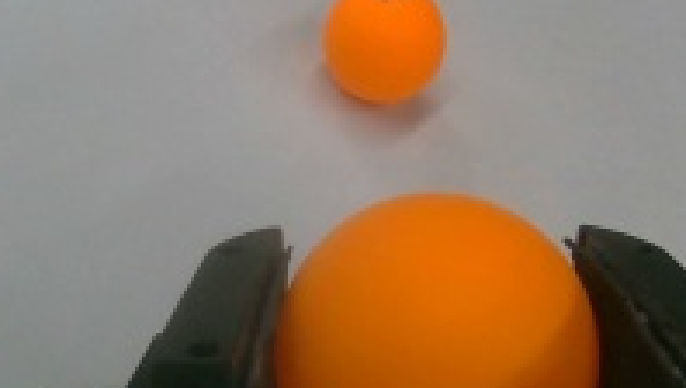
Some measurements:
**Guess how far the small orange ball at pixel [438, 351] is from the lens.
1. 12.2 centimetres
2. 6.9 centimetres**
2

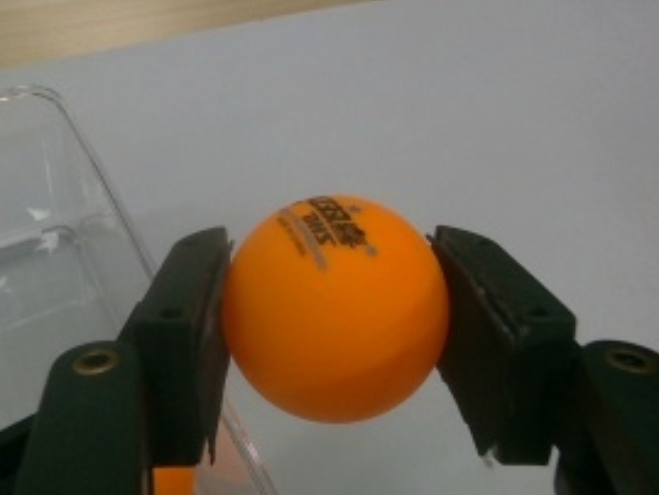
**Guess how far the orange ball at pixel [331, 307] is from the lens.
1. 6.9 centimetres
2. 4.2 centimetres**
1

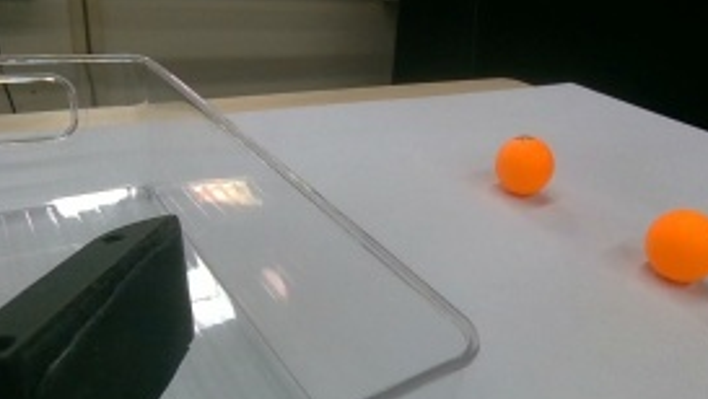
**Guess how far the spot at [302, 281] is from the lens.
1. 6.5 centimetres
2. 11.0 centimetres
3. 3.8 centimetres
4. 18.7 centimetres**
4

